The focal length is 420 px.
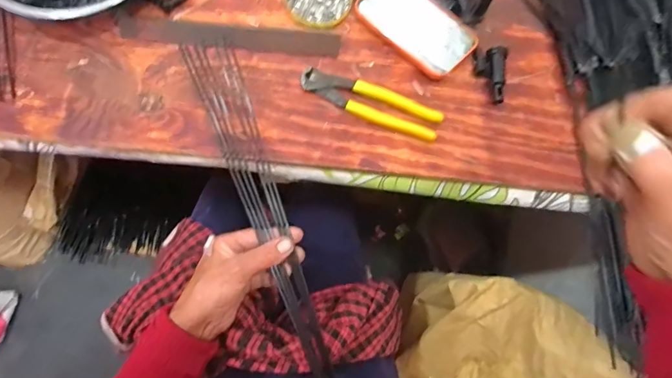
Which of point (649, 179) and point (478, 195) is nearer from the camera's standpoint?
point (649, 179)

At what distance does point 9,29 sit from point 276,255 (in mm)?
434

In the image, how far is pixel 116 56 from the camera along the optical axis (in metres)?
0.478

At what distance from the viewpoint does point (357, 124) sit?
1.596 ft

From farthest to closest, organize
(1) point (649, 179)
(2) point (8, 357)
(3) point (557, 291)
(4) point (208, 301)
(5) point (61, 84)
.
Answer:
(2) point (8, 357) > (3) point (557, 291) > (5) point (61, 84) > (4) point (208, 301) > (1) point (649, 179)

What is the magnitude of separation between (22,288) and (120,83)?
3.072 feet

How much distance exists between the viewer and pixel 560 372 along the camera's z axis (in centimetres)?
62.6

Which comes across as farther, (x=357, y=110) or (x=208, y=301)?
(x=357, y=110)

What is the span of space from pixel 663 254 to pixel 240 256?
0.323 metres

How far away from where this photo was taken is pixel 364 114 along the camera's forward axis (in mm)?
489

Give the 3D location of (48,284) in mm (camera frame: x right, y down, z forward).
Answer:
(-784, 259, 1079)

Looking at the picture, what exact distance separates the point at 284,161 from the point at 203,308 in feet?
0.577

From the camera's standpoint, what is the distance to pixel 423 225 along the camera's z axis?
4.037 ft

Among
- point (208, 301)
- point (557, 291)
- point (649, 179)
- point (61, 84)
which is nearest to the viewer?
point (649, 179)

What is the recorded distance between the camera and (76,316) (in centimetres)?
109.6

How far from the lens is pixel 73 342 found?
109.7 centimetres

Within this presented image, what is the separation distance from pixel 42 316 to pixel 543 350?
1179 millimetres

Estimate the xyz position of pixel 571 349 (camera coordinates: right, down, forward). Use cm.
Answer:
(32.9, 22.6, 64.2)

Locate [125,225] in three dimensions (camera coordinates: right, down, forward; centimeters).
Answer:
(-58.4, 9.8, 110.6)

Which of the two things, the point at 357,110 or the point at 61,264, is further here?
the point at 61,264

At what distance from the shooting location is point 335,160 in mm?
474

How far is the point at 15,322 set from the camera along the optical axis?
1057 mm

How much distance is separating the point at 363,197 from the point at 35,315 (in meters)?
0.956
